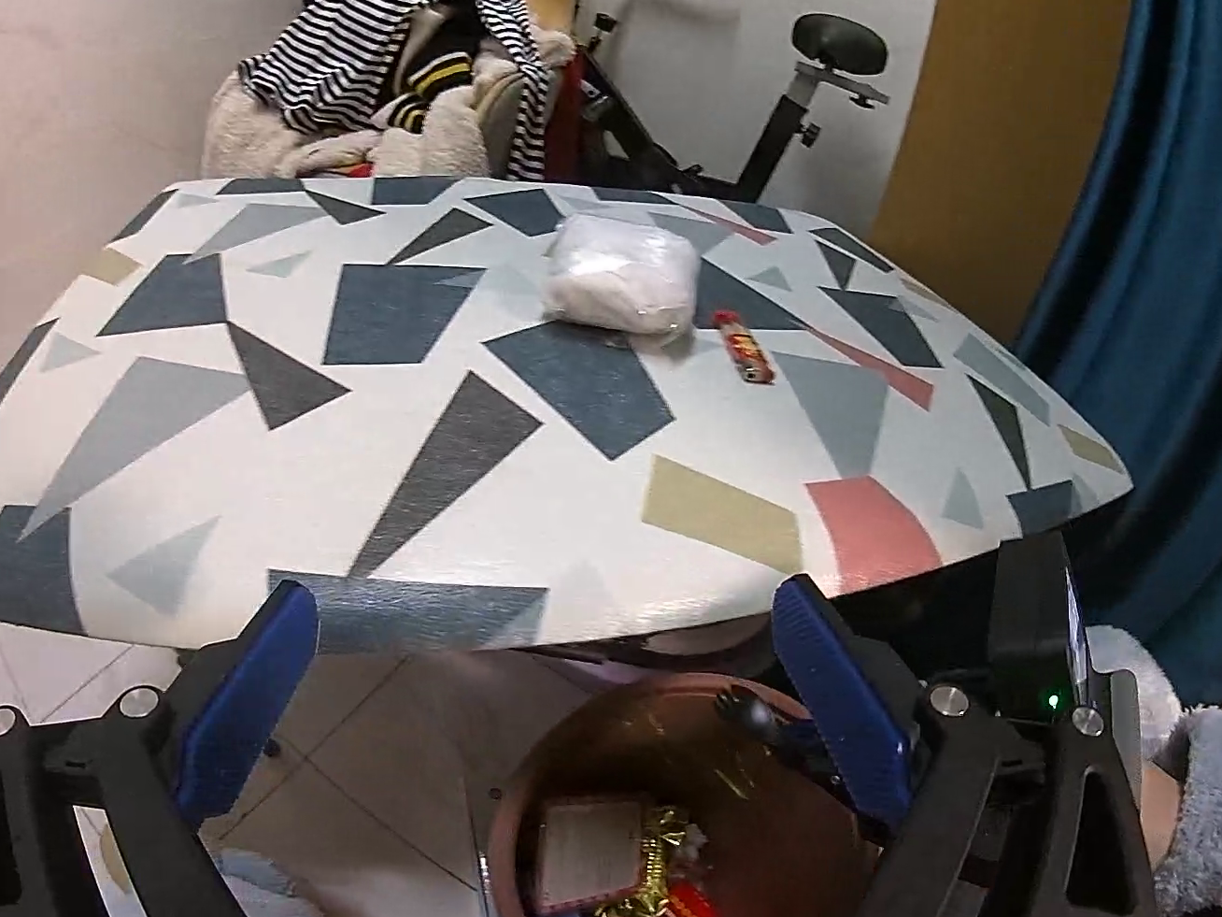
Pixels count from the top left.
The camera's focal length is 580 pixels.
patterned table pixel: 451,432
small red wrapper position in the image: 745,348
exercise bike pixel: 774,146
